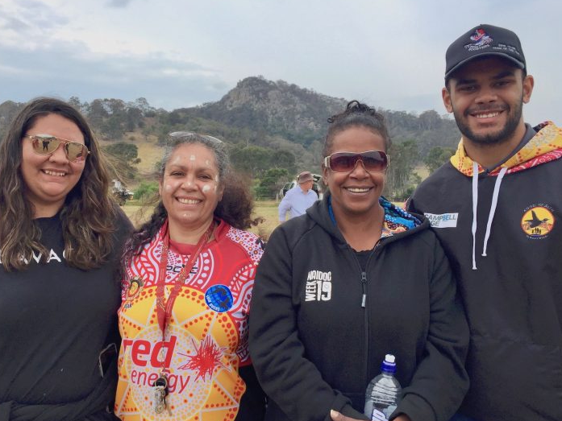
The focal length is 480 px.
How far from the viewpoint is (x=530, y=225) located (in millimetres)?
2250

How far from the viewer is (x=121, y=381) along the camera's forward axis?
241 cm

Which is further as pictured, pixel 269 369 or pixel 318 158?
pixel 318 158

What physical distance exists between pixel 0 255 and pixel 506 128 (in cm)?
253

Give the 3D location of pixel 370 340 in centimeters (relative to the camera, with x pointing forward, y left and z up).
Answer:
(213, -40, -58)

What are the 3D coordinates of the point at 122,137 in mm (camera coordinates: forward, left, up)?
(74634, 24985, 11523)

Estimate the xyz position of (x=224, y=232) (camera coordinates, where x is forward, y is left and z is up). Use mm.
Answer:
(2735, 325, -125)

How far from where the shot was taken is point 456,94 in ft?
8.14

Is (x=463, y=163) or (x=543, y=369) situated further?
(x=463, y=163)

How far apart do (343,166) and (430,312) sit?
2.62 feet

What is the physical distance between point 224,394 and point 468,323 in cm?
124

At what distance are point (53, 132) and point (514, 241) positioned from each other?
2376 millimetres

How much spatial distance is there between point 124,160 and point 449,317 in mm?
2507

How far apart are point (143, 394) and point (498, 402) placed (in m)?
1.70

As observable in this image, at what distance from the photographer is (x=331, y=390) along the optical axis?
2.09 metres

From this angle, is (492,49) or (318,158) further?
(318,158)

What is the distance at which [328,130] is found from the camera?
8.29 feet

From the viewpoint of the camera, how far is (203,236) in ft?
8.74

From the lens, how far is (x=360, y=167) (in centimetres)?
232

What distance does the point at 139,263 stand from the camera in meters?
2.55

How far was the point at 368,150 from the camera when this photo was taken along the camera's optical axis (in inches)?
92.7
